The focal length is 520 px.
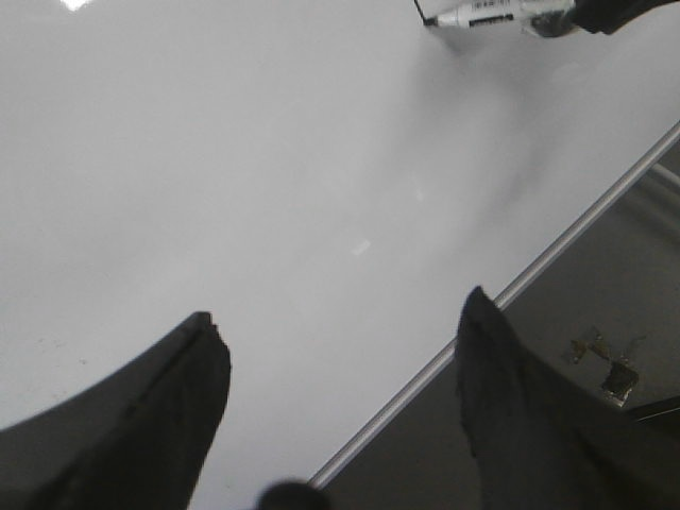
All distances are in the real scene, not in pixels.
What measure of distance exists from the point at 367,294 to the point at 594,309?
824 millimetres

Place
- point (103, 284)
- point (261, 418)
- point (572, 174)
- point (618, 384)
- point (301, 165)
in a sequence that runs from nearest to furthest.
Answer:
point (103, 284) < point (301, 165) < point (261, 418) < point (572, 174) < point (618, 384)

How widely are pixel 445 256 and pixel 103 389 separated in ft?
1.229

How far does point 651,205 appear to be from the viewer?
113.4 centimetres

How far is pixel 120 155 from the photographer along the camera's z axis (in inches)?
11.81

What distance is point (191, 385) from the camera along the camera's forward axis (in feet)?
0.322

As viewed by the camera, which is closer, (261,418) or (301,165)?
(301,165)

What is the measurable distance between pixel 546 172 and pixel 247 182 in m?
0.268

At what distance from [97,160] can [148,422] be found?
24.9 centimetres

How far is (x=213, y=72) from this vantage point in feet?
1.009

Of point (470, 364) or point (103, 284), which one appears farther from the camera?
point (103, 284)

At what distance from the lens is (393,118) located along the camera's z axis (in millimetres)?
370

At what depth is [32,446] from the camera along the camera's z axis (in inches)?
2.65

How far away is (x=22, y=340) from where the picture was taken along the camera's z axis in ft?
1.008

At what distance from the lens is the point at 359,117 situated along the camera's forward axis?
35.8cm

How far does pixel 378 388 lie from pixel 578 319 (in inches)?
29.85

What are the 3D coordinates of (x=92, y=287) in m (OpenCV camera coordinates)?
(-0.148, 0.032, 0.316)

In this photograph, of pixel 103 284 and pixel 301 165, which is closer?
pixel 103 284

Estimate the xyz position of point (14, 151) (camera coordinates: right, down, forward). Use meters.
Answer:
(-0.171, -0.043, 0.276)

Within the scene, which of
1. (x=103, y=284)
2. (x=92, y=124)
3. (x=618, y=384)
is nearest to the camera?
(x=92, y=124)

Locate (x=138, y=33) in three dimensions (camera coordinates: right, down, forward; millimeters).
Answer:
(-109, -108, 284)

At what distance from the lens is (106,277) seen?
317mm

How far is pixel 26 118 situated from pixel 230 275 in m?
0.148
